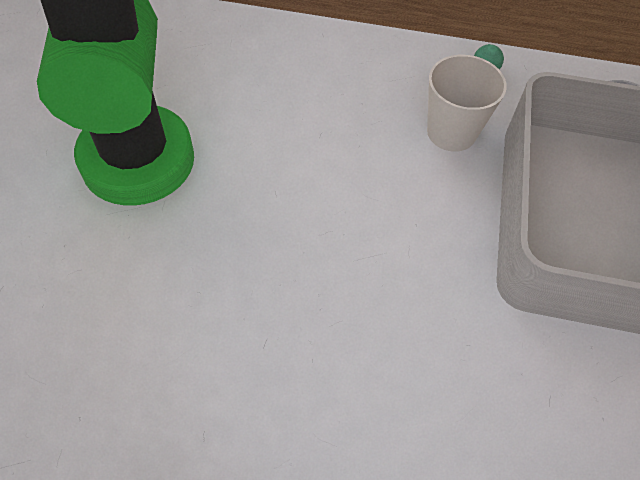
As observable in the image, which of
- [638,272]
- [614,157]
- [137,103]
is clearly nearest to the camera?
[137,103]

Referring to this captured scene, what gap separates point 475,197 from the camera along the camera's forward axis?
2.352 ft

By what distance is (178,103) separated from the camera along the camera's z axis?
30.81 inches

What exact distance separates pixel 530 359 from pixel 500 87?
31.0cm

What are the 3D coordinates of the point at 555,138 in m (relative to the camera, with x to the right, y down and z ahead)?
(0.296, -0.128, 0.766)

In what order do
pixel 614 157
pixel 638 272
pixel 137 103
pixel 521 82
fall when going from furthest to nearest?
pixel 521 82 > pixel 614 157 > pixel 638 272 > pixel 137 103

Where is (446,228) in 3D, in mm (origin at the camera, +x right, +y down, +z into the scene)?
(144, -13, 693)

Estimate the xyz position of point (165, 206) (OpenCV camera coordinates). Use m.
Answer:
(-0.177, -0.038, 0.697)

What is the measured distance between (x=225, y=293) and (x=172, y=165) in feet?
0.528

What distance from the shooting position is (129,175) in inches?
26.60

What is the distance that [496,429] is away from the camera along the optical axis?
57.4 cm

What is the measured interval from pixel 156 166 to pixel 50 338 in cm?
21.4

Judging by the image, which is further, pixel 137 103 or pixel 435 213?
pixel 435 213

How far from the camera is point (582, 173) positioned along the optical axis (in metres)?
0.737

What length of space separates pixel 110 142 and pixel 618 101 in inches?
22.87

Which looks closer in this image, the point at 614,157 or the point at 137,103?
the point at 137,103

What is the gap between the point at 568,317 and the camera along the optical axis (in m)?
0.632

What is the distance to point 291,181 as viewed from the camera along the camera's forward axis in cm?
72.2

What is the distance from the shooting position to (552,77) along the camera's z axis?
70.8 centimetres

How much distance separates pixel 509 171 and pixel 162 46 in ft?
1.617

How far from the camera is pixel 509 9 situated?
2.010 m

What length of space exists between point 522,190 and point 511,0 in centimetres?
166.1
